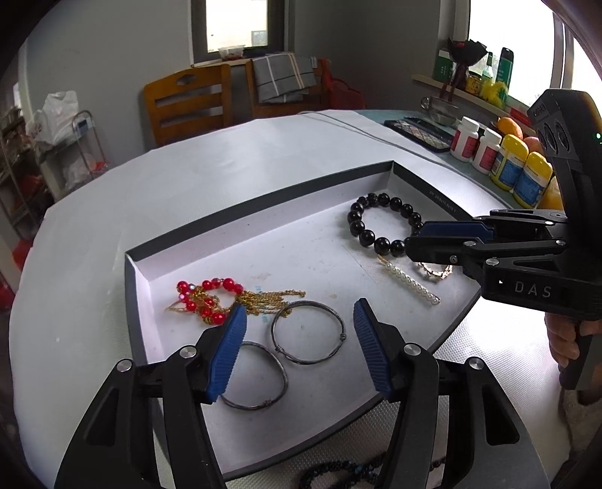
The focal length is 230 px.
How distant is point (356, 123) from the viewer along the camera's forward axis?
44.9 centimetres

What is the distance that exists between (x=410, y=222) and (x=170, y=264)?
9.25 inches

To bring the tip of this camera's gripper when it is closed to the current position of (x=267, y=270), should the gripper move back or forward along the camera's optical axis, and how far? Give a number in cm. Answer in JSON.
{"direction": "forward", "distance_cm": 5.6}

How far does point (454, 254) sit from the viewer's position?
11.5 centimetres

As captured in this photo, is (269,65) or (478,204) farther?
(269,65)

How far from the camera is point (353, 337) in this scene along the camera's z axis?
14.9 centimetres

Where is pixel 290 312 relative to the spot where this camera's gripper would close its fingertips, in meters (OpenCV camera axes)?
(-0.007, 0.011, 0.031)

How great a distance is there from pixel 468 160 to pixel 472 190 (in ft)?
0.443

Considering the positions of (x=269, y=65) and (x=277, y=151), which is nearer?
(x=277, y=151)

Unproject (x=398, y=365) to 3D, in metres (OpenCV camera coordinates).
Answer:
(0.035, 0.042, 0.069)

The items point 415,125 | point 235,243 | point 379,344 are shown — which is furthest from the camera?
point 415,125

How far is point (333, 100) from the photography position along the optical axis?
958 millimetres

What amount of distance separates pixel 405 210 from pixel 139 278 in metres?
0.264

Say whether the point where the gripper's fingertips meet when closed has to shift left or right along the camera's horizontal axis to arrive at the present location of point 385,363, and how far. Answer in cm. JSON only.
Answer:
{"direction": "right", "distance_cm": 3.0}

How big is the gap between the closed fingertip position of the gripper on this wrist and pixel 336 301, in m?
0.047

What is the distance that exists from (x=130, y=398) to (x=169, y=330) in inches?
4.38

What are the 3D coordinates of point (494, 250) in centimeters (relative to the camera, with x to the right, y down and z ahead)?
(10.0, 0.1, 8.8)

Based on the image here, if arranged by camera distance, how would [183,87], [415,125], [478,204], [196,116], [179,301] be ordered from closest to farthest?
[179,301]
[478,204]
[415,125]
[183,87]
[196,116]

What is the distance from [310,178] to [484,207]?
275mm

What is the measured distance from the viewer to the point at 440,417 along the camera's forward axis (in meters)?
0.105

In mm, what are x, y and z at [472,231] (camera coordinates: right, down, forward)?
(121, -12, 130)

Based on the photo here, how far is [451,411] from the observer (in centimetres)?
5.2

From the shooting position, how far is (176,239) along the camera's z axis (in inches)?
6.55

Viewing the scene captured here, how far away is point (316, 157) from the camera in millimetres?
328

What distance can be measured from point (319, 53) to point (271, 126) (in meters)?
0.989

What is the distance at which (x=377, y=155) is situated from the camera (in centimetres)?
34.5
